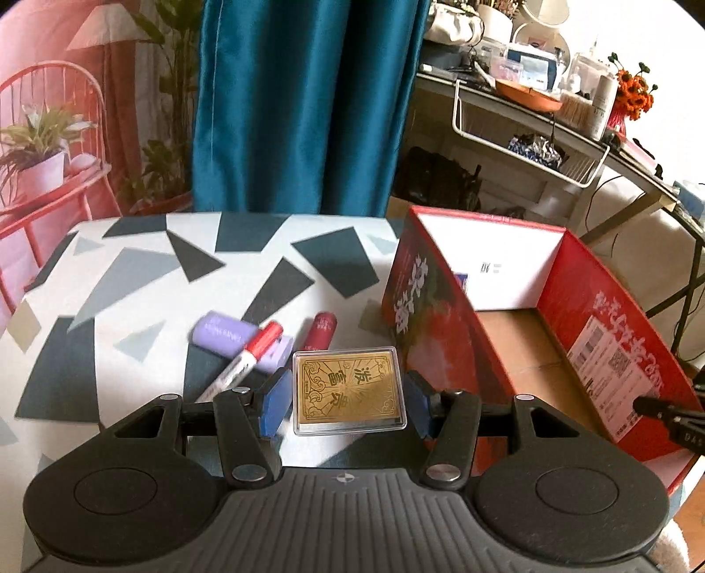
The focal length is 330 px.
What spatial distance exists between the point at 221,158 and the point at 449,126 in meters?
0.948

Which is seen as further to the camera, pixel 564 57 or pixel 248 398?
pixel 564 57

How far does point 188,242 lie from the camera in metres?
0.417

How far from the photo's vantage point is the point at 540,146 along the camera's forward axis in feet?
2.000

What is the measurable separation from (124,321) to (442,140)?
1.181 metres

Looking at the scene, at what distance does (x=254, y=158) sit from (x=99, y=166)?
24.09 inches

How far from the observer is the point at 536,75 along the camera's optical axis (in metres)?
0.644

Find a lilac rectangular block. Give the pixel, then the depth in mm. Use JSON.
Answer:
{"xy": [239, 342], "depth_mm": 281}

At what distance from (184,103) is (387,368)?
1132 mm

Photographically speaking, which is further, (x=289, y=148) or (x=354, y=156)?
(x=354, y=156)

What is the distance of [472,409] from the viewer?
0.086m

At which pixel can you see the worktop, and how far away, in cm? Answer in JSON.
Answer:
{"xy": [131, 282], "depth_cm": 34.1}

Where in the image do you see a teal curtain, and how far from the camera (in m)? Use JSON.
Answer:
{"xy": [303, 101], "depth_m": 0.390}

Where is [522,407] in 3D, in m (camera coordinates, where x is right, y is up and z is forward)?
(0.051, -0.032, 0.083)

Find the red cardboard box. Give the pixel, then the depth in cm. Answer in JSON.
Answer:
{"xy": [445, 308], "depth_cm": 22.6}

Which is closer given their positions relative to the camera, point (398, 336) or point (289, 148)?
point (398, 336)

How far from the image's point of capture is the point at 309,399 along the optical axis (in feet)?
0.440

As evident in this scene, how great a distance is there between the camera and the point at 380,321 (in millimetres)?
362

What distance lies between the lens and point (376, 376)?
0.140 meters

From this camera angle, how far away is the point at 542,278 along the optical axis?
14.83 inches

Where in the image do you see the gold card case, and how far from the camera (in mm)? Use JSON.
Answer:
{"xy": [349, 390], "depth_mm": 136}

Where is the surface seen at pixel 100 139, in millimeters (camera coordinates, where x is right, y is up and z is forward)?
(-680, 433, 634)

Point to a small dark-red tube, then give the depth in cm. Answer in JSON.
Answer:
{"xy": [318, 331], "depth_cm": 30.8}
